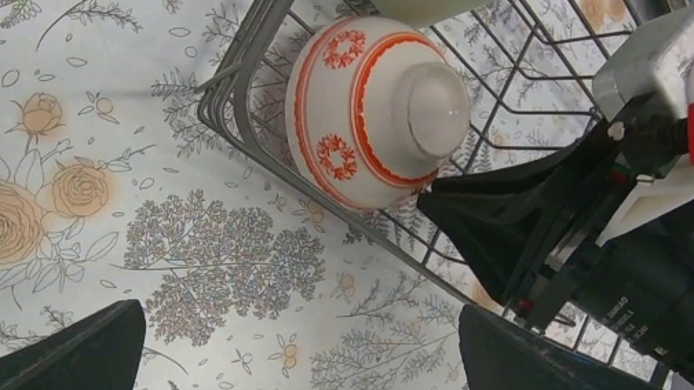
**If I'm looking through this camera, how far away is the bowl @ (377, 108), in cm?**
Somewhere near 27.0 cm.

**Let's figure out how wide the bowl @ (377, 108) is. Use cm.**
Something like 9.5 cm.

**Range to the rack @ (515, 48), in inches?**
It's 16.8 in away.

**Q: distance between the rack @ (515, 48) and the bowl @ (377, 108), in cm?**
roughly 22.2 cm

